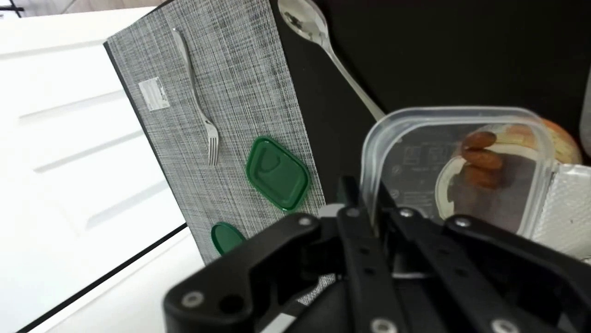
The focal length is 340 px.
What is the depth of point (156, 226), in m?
1.046
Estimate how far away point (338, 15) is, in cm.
30.1
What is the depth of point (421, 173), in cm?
19.3
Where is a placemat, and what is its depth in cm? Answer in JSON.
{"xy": [245, 87], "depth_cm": 40.2}
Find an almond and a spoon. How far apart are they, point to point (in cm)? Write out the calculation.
Almond: at (483, 158), depth ≈ 19.4 cm
Spoon: at (302, 15), depth ≈ 30.4 cm
Difference in the image plane ≈ 16.6 cm
Depth difference = 30.4 - 19.4 = 11.0 cm
Distance = sqrt(difference in the image plane^2 + depth difference^2) = sqrt(16.6^2 + 11.0^2) = 19.9 cm
